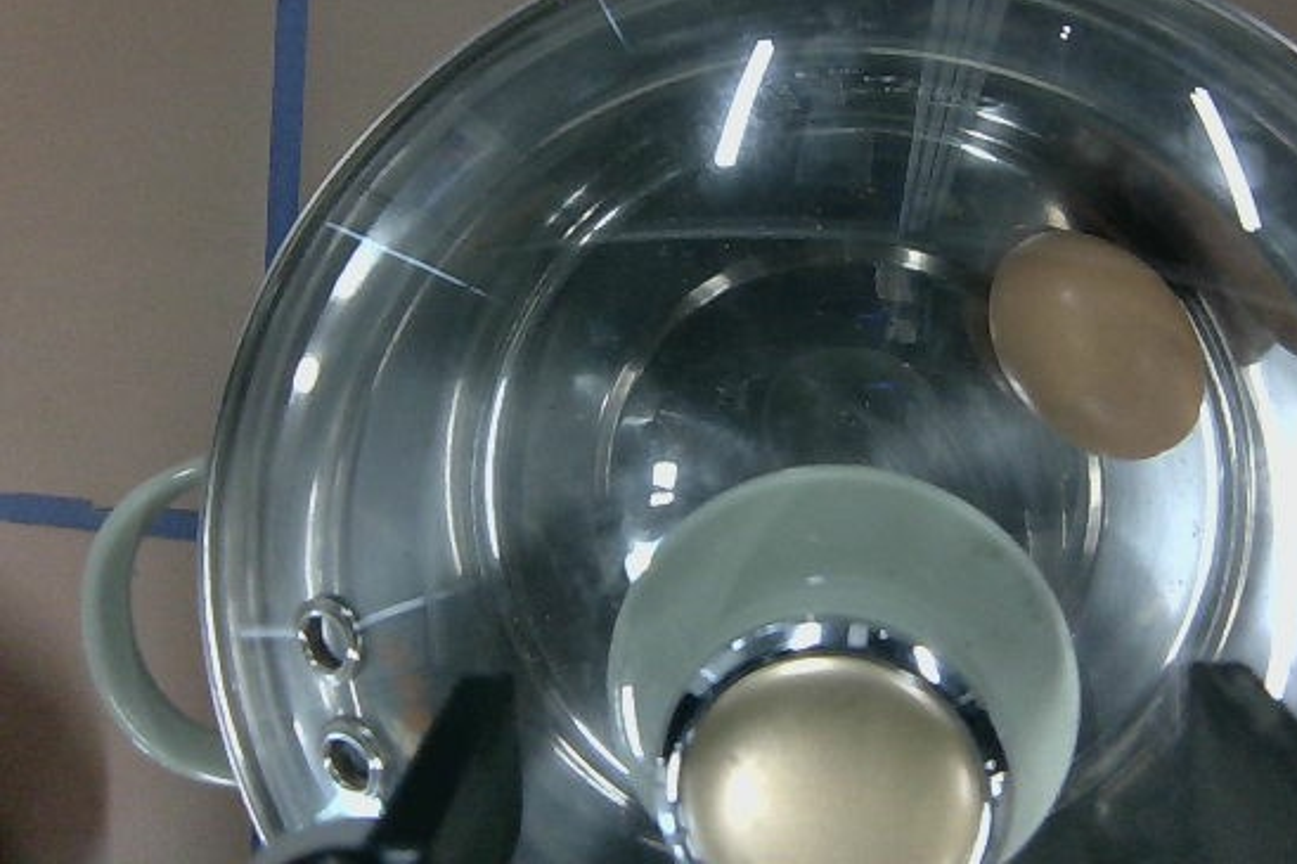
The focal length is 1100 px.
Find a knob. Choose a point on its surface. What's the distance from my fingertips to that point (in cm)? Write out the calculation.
Where the fingertips would meet: pixel (843, 692), depth ≈ 16.0 cm
Knob: pixel (829, 784), depth ≈ 13.7 cm
Ahead = object depth - fingertip depth = 13.7 - 16.0 = -2.3 cm
Right of the fingertips ≈ -0.3 cm
Down from the fingertips ≈ 0.3 cm
Straight-line distance = √(ahead² + right² + down²) = √((-2.3)² + (-0.3)² + 0.3²) = 2.3 cm
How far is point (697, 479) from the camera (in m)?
0.291
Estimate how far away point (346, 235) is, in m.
0.203
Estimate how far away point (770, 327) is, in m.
0.288
